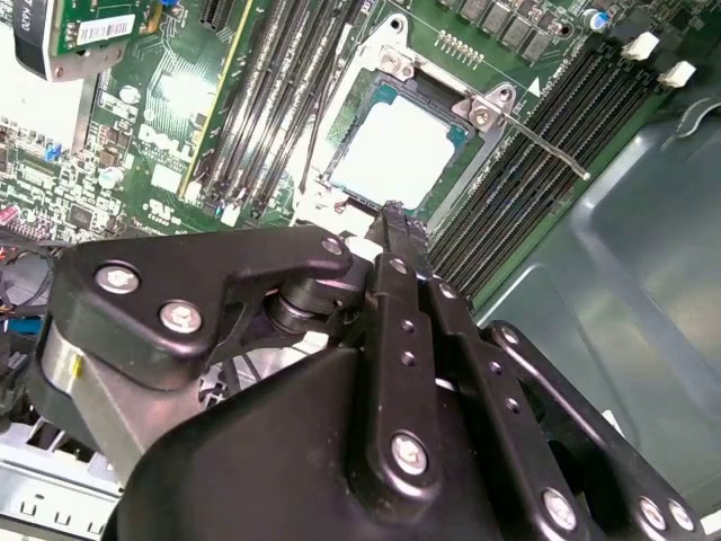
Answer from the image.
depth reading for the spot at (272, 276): 3.8 in
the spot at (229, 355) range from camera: 3.8 in
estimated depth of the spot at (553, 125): 7.9 in
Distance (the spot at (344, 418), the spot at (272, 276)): 1.5 in
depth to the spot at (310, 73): 7.6 in
